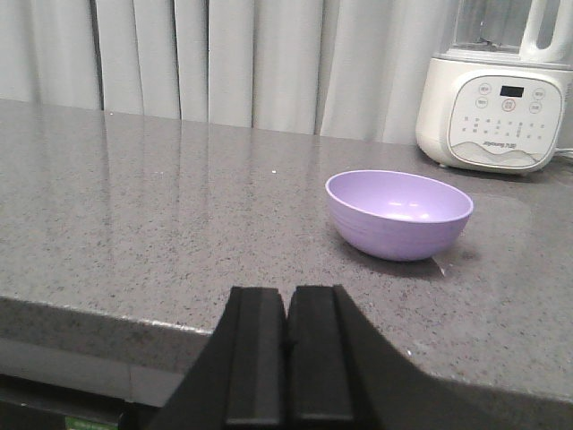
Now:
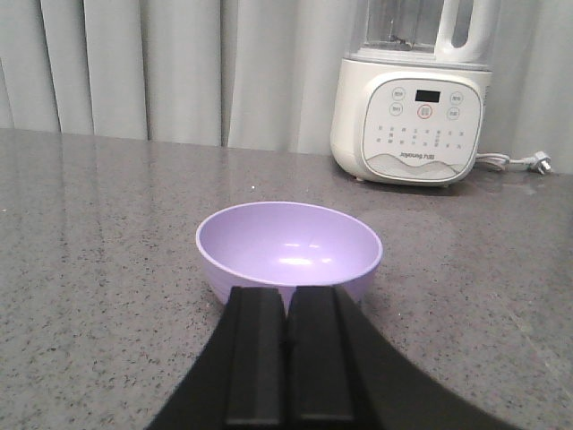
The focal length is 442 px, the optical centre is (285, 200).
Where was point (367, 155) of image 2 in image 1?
[452, 142]
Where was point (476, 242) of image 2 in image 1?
[552, 218]
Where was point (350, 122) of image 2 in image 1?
[437, 113]
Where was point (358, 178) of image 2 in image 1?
[441, 164]
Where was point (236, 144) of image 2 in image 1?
[328, 134]
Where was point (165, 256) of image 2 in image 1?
[290, 210]
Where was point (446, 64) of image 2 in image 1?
[530, 63]
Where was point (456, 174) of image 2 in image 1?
[535, 162]
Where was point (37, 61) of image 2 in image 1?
[167, 59]
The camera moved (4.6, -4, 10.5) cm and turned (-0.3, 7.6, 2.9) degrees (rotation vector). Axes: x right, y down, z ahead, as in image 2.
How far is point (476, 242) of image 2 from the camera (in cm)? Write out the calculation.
In image 1: (552, 218)
Lens distortion: small
Corrected for the turn = (552, 218) rotated by (0.3, -7.6, -2.9) degrees = (478, 203)
Shift in y = 203 − 242 = -39 px
Pixels from centre = 203 − 200 = 3 px
Depth = (focal length × move down − pixels from centre × move ahead) / shift = (442 × (-4) − 3 × 10.5) / (-39) = (-1768 − 31.5) / (-39) = -1799.5 / (-39) = 46.1 cm
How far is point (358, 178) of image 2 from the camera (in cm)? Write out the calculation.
In image 1: (441, 164)
Lens distortion: small
Corrected for the turn = (441, 164) rotated by (0.3, -7.6, -2.9) degrees = (376, 157)
Shift in y = 157 − 178 = -21 px
Pixels from centre = 157 − 200 = -43 px
Depth = (focal length × move down − pixels from centre × move ahead) / shift = (442 × (-4) − (-43) × 10.5) / (-21) = (-1768 − (-451.5)) / (-21) = -1316.5 / (-21) = 62.7 cm
